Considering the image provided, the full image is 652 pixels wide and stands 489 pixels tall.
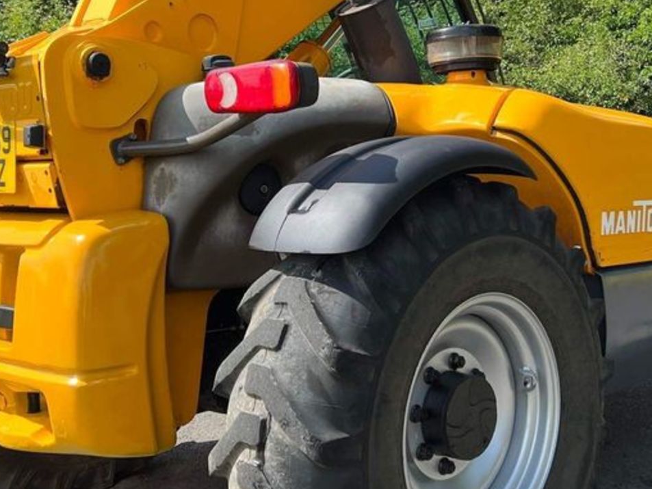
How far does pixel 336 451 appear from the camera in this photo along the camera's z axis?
6.81 feet

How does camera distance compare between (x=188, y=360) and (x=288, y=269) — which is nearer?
(x=288, y=269)

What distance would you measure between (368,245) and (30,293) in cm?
93

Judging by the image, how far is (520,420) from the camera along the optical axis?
2.68m

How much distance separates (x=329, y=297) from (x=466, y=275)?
0.41m

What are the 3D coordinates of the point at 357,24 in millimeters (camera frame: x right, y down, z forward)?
(111, -778, 3185)

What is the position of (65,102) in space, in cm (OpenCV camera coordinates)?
(-68, -38, 246)

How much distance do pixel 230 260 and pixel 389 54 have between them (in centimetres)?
106

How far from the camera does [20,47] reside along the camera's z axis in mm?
2940

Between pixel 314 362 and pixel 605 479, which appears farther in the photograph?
pixel 605 479

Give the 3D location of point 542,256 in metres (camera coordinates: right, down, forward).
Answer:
(0.61, 0.04, 2.55)

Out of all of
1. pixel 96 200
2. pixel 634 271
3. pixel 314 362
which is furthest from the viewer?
pixel 634 271

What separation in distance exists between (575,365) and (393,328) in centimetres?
77

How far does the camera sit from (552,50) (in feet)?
44.2

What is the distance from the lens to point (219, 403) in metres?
2.90

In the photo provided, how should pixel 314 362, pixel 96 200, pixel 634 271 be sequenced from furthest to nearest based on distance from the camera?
pixel 634 271 → pixel 96 200 → pixel 314 362

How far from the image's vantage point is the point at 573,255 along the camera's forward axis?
2.69 meters

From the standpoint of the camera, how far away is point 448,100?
2.81 meters

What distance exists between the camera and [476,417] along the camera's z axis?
8.20ft

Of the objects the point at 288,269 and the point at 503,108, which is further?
the point at 503,108

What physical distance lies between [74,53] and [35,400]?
99 cm

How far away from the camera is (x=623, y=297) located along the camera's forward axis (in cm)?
306

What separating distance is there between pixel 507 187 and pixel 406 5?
167 centimetres
